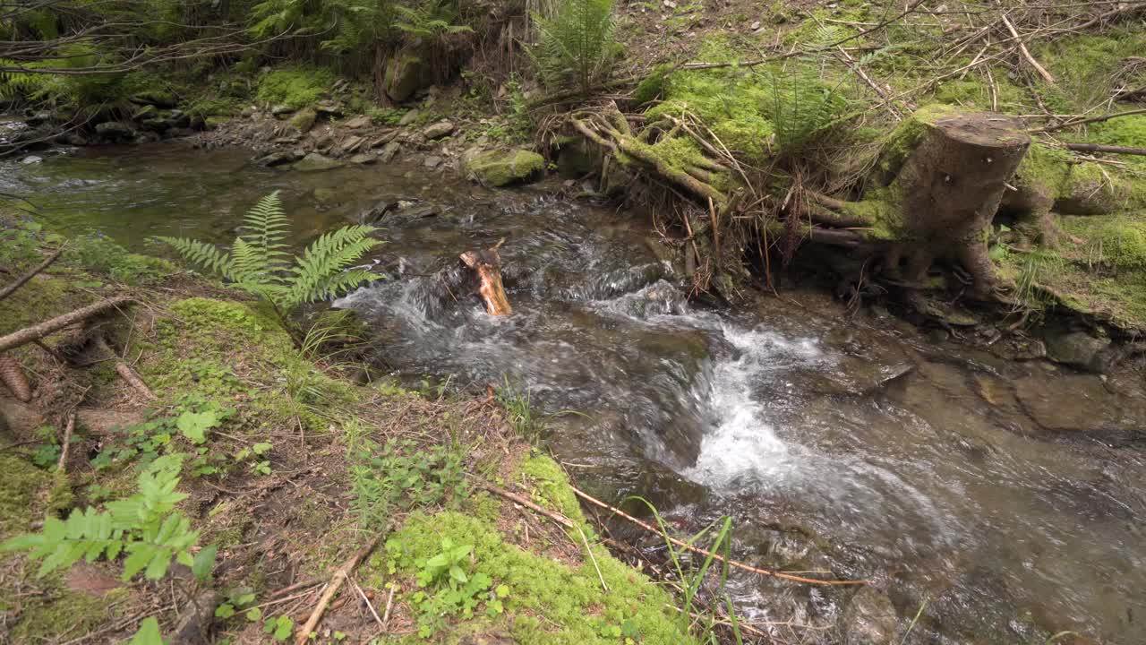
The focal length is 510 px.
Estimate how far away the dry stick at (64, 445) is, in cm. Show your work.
Edges: (73, 411), (60, 472)
Real span ≈ 24.7 cm
Span in the image = √((73 − 60)² + (472 − 411)²) = 62 px
Depth = focal length × real span / span in the image = 510 × 24.7 / 62 = 203.2 cm
